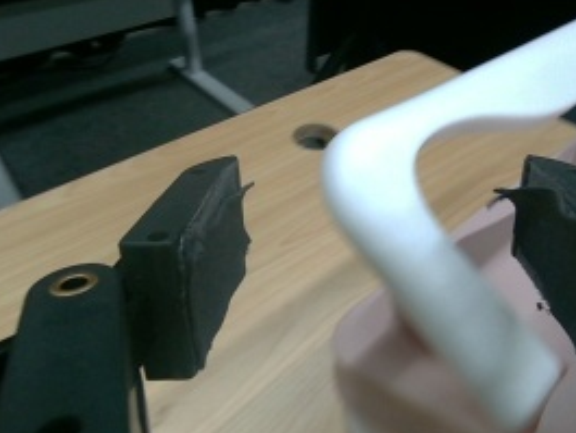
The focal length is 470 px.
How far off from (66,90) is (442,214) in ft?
5.870

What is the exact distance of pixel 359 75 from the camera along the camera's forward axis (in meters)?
0.596

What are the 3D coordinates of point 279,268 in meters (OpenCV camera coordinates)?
(-0.005, 0.040, 0.370)

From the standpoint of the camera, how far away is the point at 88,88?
1856 mm

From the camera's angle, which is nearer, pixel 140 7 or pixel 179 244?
pixel 179 244

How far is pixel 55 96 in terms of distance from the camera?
181.4 cm

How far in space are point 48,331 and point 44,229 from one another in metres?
0.378

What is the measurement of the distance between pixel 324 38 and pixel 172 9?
1.961 ft

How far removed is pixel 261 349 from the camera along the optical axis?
1.049 ft

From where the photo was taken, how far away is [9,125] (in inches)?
66.45

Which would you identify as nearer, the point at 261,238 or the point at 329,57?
the point at 261,238

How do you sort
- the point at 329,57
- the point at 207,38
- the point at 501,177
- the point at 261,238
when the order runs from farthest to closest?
the point at 207,38 → the point at 329,57 → the point at 501,177 → the point at 261,238

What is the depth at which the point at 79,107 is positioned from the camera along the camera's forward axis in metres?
1.759

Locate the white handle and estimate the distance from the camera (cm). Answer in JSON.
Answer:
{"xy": [433, 236], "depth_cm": 9.9}

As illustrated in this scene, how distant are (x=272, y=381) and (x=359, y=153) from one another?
0.765 ft

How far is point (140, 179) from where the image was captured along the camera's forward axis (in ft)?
1.484

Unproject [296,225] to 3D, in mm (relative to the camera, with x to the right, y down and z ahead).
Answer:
(9, 7, 403)

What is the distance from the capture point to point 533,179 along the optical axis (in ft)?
0.306
